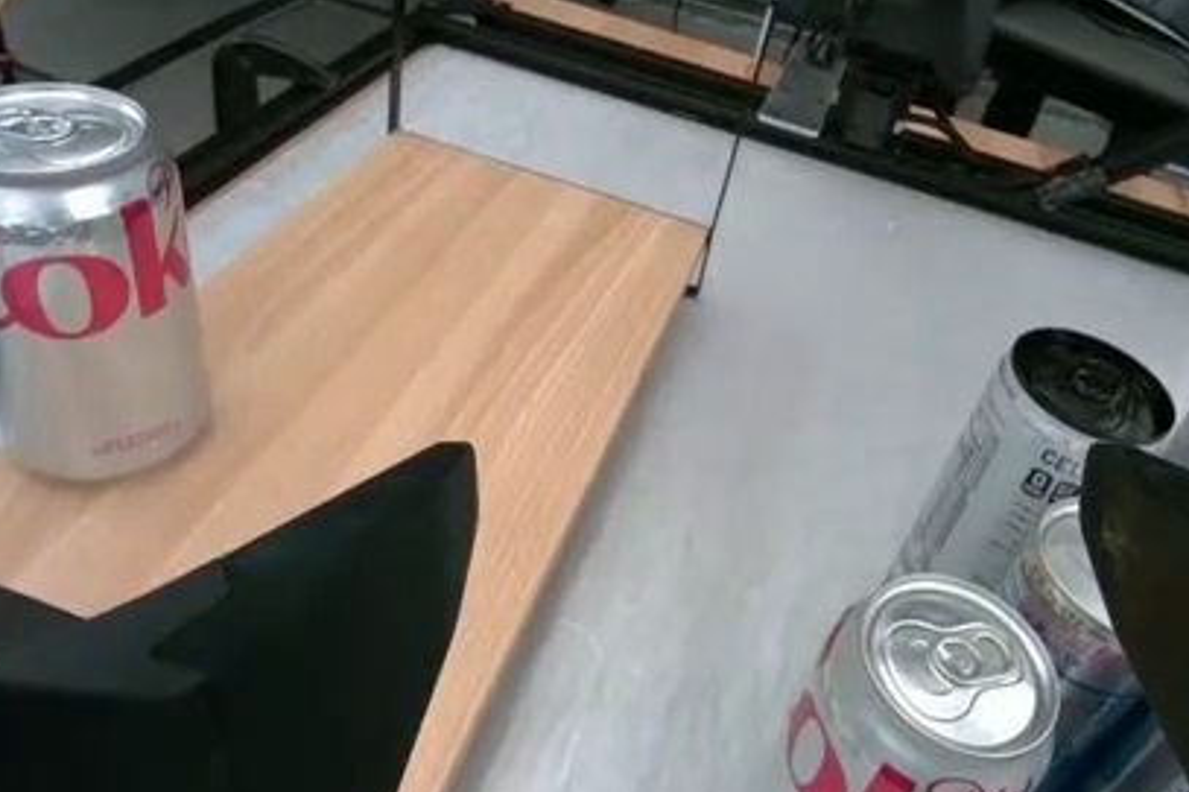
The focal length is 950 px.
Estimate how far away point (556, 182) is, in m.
0.542
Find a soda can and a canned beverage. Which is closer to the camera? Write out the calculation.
Soda can: pixel (1070, 396), depth: about 30.2 cm
Canned beverage: pixel (51, 194), depth: about 26.2 cm
Depths: 26.2 < 30.2
Closer: canned beverage
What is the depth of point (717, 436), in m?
0.473
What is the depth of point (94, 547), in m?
0.303
